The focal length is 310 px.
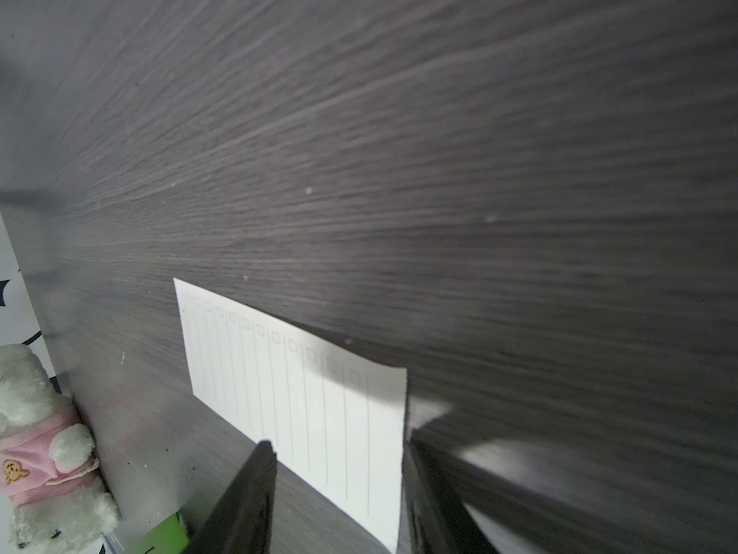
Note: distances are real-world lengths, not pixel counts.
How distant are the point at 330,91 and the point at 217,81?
0.053 meters

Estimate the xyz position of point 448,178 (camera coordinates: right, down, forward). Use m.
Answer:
(0.018, -0.021, 0.072)

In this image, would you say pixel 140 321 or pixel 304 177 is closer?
pixel 304 177

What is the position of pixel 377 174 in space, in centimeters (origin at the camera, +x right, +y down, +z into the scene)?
(0.2, -2.5, 8.2)

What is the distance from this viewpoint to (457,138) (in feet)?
0.227

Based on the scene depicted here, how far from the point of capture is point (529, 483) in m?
0.078

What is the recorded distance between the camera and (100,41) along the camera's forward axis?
14.9 centimetres

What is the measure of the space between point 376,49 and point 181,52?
3.52 inches

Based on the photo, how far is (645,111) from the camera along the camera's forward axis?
0.175ft

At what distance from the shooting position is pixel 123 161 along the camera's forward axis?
0.165 m

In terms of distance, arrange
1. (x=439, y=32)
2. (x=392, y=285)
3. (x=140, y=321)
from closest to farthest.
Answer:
(x=439, y=32), (x=392, y=285), (x=140, y=321)

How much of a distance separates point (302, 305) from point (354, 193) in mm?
44

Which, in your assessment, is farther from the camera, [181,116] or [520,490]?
[181,116]

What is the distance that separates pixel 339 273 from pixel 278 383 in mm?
61

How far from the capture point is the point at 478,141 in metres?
0.067

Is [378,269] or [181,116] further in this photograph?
[181,116]

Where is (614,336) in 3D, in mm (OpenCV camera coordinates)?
(47, 11, 63)

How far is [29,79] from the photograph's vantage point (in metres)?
0.229

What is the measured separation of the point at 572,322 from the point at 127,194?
217 millimetres

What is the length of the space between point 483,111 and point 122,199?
20.6 cm

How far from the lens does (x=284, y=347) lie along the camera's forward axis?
0.121m

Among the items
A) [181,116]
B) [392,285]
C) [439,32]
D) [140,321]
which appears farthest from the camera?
[140,321]

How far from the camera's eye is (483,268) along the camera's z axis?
7.3 cm
